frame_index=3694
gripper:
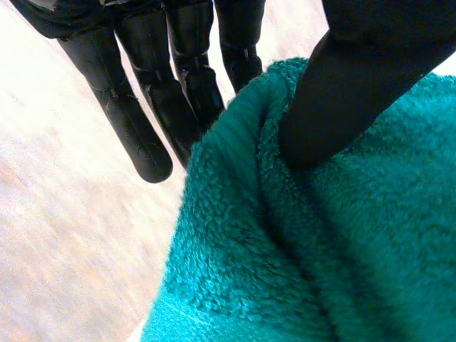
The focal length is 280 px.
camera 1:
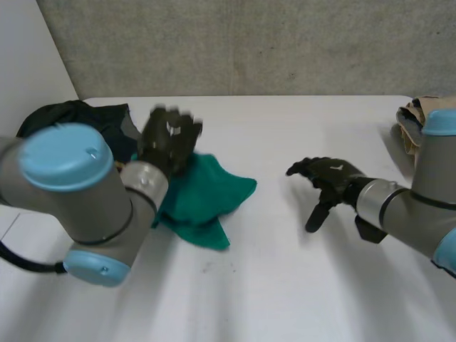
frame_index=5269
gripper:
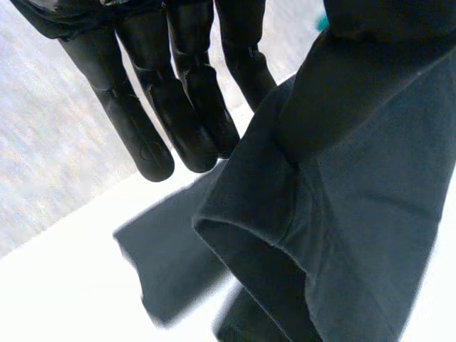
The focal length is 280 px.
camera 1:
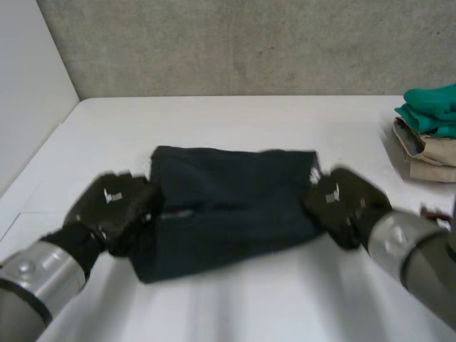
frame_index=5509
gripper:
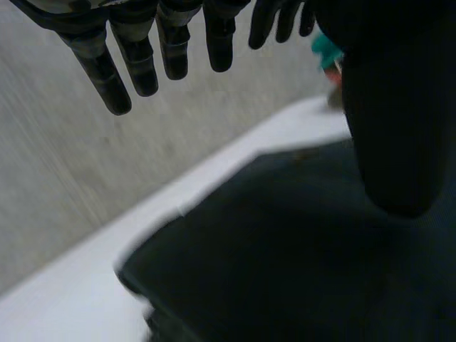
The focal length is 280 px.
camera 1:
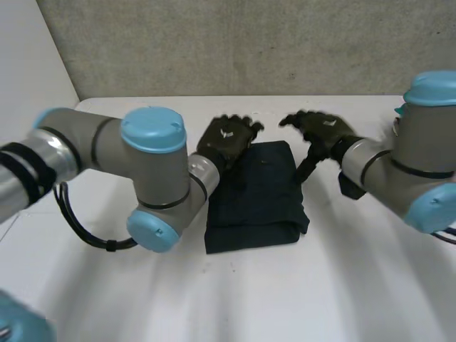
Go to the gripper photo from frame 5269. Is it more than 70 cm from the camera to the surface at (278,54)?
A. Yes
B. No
A. Yes
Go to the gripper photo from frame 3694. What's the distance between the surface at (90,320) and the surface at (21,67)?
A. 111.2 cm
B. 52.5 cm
B. 52.5 cm
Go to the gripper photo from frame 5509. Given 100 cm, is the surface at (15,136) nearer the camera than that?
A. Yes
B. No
A. Yes
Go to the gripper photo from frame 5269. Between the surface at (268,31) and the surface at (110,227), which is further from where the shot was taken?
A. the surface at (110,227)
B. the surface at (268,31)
B. the surface at (268,31)
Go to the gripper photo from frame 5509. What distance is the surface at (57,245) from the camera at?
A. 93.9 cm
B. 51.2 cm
B. 51.2 cm
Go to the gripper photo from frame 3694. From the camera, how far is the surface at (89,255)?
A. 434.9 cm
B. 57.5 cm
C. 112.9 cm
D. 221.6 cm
B. 57.5 cm
